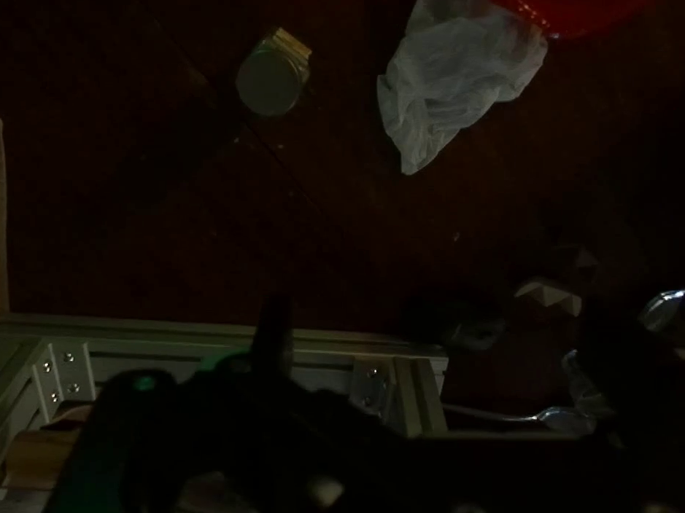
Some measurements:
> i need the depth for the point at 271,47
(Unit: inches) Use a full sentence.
The camera is separated from the point at 271,47 by 14.0 inches.
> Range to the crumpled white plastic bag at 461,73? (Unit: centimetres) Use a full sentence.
The z-distance from the camera to the crumpled white plastic bag at 461,73 is 44.1 centimetres.
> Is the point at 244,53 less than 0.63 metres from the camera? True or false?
True.
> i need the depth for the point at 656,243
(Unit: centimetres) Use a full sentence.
In camera coordinates, the point at 656,243 has a depth of 54.5 centimetres.
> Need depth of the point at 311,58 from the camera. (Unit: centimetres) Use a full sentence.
The range from the camera to the point at 311,58 is 44.6 centimetres.
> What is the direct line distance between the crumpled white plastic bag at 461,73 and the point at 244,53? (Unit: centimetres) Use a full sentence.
The direct distance between the crumpled white plastic bag at 461,73 and the point at 244,53 works out to 18.0 centimetres.
